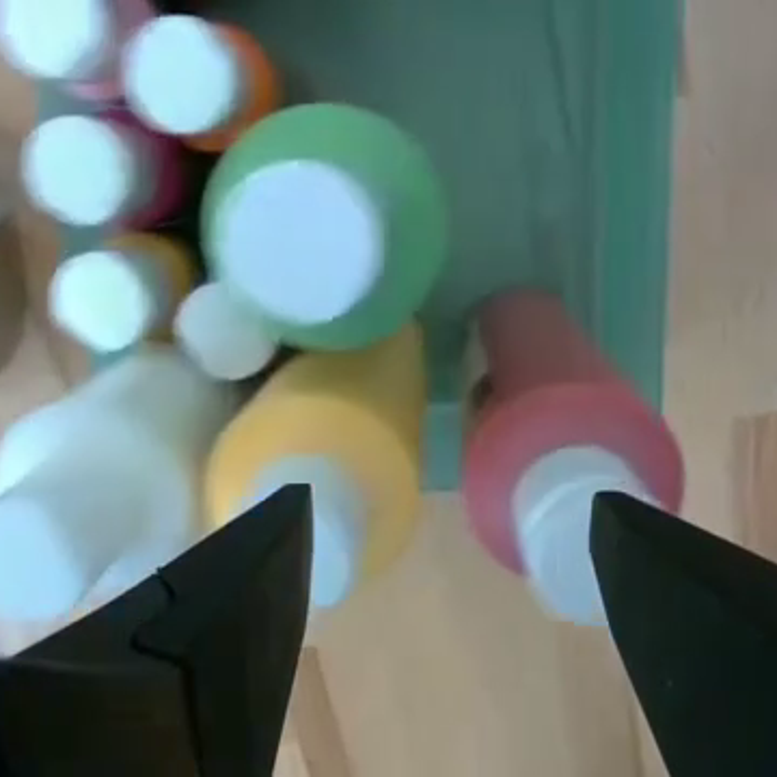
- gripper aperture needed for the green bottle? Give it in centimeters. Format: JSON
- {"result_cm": 4.9}
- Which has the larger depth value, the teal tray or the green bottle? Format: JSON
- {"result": "teal tray"}
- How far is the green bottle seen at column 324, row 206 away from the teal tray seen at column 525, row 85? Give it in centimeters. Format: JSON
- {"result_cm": 17.3}
